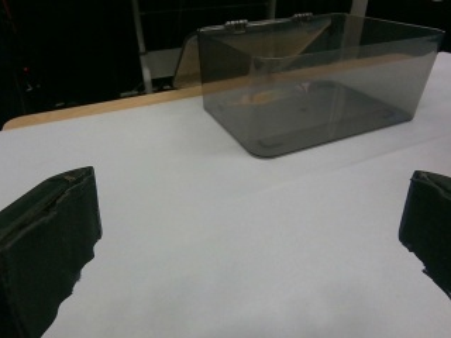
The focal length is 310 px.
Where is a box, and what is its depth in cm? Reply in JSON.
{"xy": [317, 85], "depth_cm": 28.2}
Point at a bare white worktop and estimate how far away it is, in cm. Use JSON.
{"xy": [205, 233], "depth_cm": 22.8}
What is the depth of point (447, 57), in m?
0.587
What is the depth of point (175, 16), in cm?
163.8
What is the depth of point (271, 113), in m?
0.280
